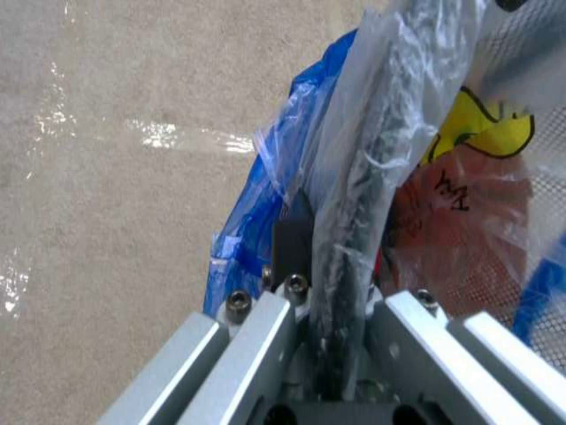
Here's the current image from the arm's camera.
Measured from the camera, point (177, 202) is 51cm away.
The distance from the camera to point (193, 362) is 7cm.
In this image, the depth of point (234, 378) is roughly 7cm.
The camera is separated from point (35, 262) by 42cm.
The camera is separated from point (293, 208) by 14cm.
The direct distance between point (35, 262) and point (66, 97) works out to 23cm.
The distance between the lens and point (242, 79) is 64cm.
